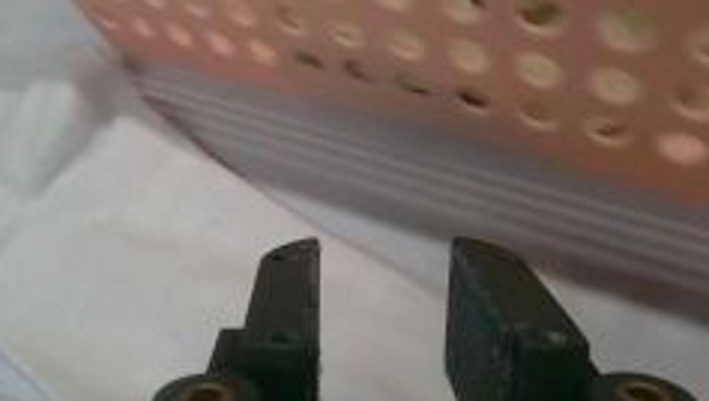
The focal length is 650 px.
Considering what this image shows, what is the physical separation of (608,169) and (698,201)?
21 millimetres

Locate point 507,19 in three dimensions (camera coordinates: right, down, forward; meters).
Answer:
(0.029, -0.034, 0.128)

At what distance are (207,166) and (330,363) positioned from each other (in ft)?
0.24

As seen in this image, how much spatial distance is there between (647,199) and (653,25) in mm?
57

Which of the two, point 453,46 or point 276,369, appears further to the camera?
point 453,46

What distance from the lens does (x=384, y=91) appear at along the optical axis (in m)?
0.17

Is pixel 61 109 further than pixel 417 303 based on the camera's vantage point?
Yes

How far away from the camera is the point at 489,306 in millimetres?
85

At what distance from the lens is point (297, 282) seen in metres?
0.09

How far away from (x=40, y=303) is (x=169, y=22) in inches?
3.54

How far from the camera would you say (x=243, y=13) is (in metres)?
0.17

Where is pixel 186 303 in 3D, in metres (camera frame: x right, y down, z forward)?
(-0.046, 0.028, 0.173)

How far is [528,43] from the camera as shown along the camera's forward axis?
0.13m

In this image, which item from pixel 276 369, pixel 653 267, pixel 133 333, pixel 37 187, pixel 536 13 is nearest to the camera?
pixel 276 369

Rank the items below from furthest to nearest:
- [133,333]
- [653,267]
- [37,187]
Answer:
[37,187] > [133,333] > [653,267]

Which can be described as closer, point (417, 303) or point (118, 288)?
point (417, 303)

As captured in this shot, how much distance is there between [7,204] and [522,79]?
6.42 inches

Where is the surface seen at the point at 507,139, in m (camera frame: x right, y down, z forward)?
(0.038, -0.015, 0.166)

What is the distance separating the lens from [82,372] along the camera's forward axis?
6.70 inches

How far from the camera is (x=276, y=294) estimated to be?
0.09 metres

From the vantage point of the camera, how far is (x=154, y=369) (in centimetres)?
16.6

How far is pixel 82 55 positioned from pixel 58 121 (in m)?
0.03

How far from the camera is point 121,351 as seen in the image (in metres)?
0.17
